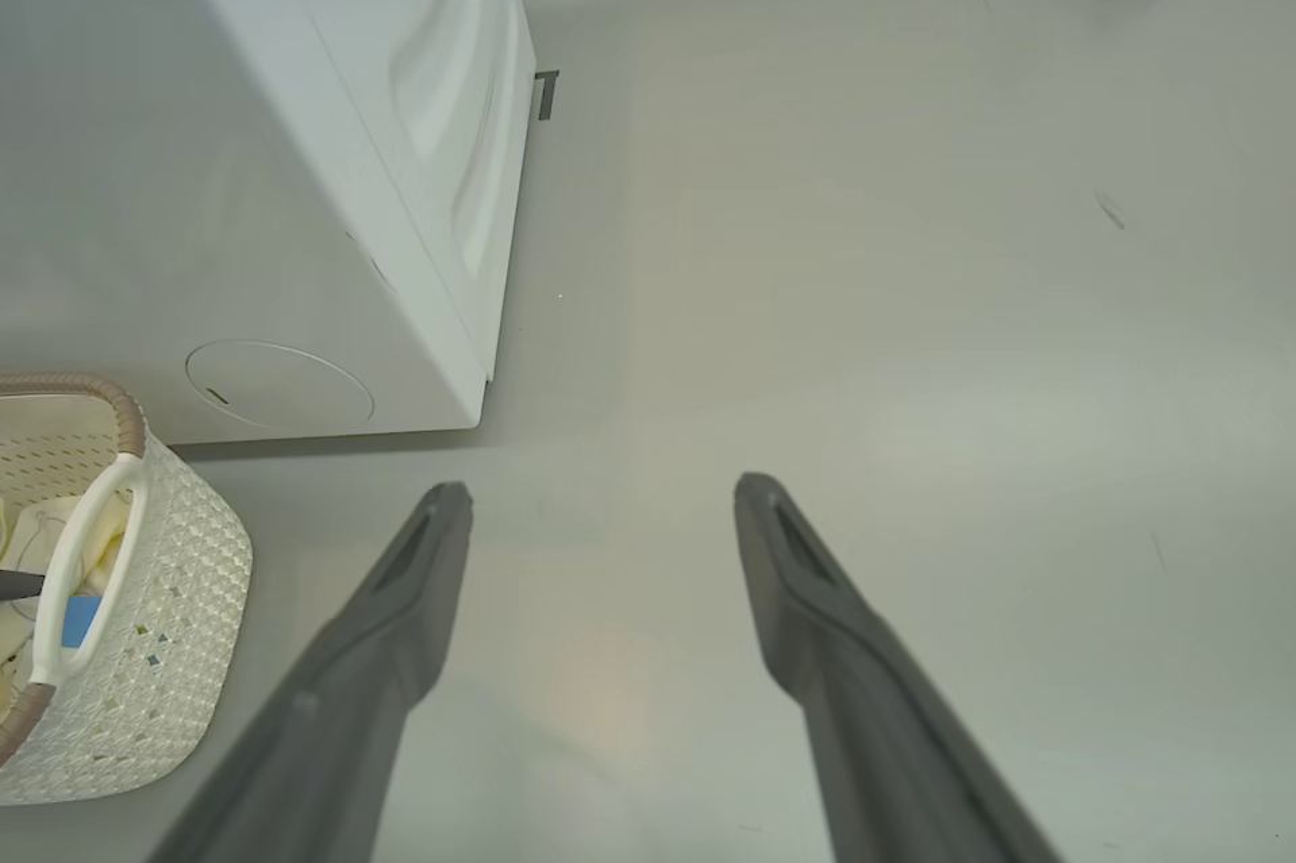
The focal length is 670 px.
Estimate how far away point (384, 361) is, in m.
0.38
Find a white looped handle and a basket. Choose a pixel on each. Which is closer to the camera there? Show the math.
White looped handle: pixel (61, 661), depth ≈ 28.0 cm
Basket: pixel (43, 438), depth ≈ 41.1 cm
Depths: 28.0 < 41.1
Closer: white looped handle
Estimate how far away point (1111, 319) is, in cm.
44.0
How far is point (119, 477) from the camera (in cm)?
31.6
